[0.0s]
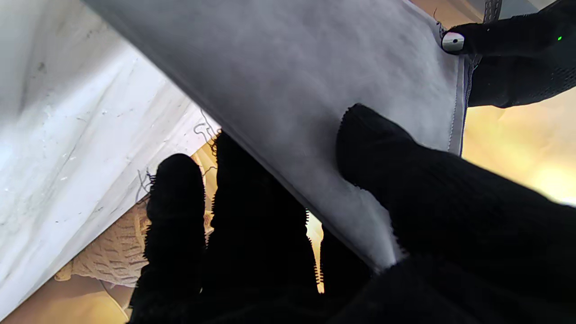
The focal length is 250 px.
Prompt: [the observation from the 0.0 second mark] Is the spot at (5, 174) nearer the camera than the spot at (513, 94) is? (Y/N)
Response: Y

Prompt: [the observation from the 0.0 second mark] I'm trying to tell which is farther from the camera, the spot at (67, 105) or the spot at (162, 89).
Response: spot at (162, 89)

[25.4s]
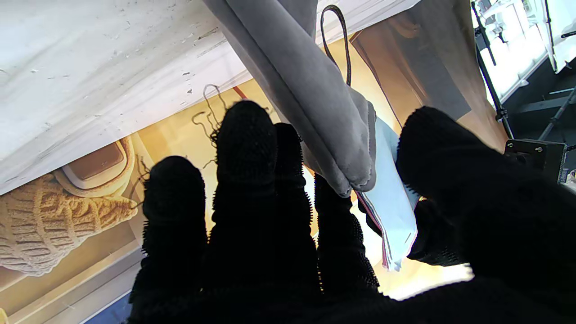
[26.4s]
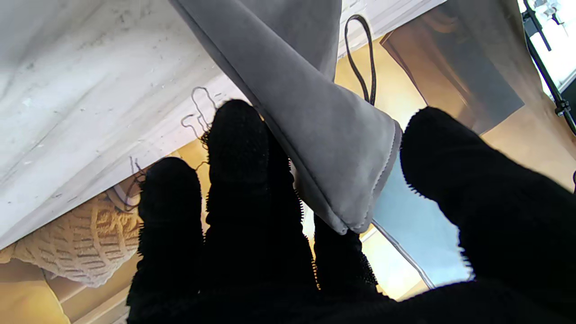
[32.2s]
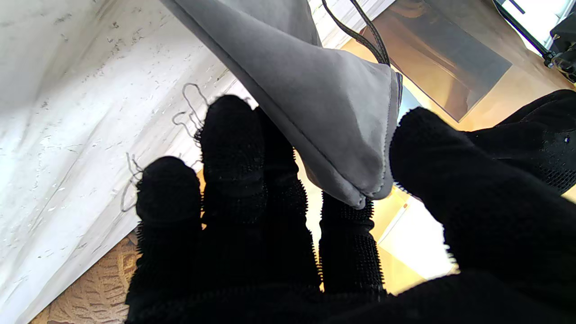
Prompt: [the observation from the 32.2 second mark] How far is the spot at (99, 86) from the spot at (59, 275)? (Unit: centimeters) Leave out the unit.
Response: 39.0

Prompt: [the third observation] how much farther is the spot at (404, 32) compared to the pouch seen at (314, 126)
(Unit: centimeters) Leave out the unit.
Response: 63.0

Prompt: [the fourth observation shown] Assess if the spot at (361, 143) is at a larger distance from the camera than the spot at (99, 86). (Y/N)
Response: N

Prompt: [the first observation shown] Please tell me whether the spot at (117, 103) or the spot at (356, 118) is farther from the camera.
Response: spot at (117, 103)

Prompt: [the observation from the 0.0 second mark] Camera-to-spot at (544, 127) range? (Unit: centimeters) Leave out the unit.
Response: 62.6

